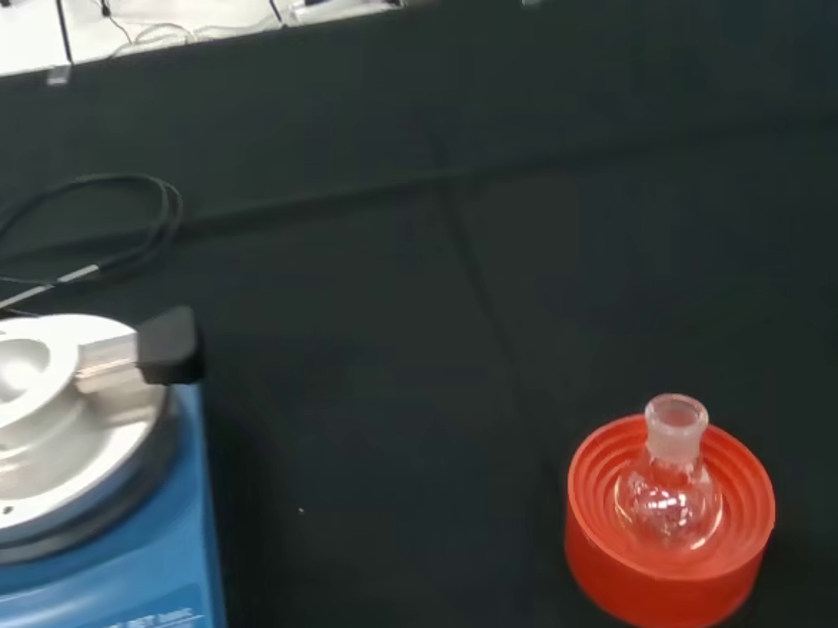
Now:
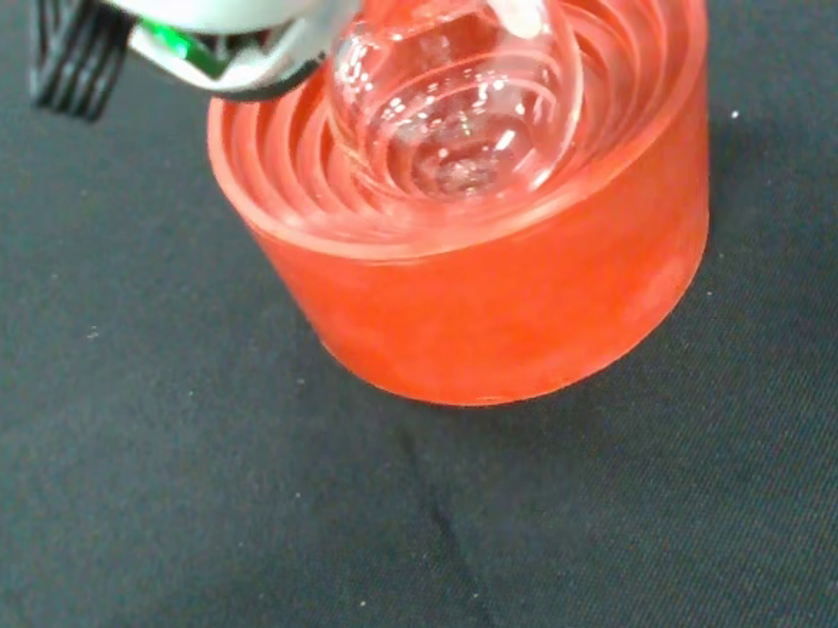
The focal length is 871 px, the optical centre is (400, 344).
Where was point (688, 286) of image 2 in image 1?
[743, 602]
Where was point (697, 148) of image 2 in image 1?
[762, 557]
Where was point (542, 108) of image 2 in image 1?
[705, 521]
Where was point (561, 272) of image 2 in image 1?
[706, 594]
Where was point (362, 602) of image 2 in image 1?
out of view
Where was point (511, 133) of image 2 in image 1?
[690, 527]
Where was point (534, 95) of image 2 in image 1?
[703, 516]
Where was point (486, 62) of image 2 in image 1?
[688, 499]
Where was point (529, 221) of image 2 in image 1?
[704, 577]
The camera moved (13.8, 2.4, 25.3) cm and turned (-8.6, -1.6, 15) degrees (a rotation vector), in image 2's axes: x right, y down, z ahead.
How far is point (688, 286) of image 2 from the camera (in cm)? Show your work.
Match in image 1: (743, 602)
Lens distortion: small
Without the rotation = (743, 602) rotated by (8.6, 1.6, -15) degrees = (800, 370)
Disparity in x = 800 - 688 = 112 px
Pixels from centre = 800 - 400 = 400 px
Depth = (focal length × move right - pixels from centre × move ahead) / disparity = (871 × 13.8 - 400 × 25.3) / 112 = (12019.8 - 10120) / 112 = 1899.8 / 112 = 17.0 cm
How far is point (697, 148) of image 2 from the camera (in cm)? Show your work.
Match in image 1: (762, 557)
Lens distortion: small
Without the rotation = (762, 557) rotated by (8.6, 1.6, -15) degrees = (810, 323)
Disparity in y = 323 - 148 = 175 px
Pixels from centre = 323 - 344 = -21 px
Depth = (focal length × move down - pixels from centre × move ahead) / disparity = (871 × 2.4 - (-21) × 25.3) / 175 = (2090.4 - (-531.3)) / 175 = 2621.7 / 175 = 15.0 cm
